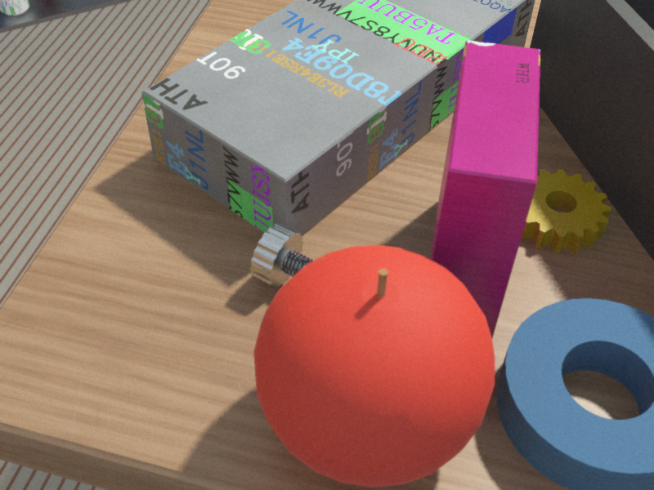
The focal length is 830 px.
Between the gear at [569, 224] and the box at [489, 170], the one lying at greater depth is the gear.
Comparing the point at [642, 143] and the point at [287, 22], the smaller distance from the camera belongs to the point at [642, 143].
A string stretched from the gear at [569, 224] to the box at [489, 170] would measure 10.3 cm.
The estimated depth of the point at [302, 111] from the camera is 34.6 cm.
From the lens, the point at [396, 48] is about 37.7 cm away.
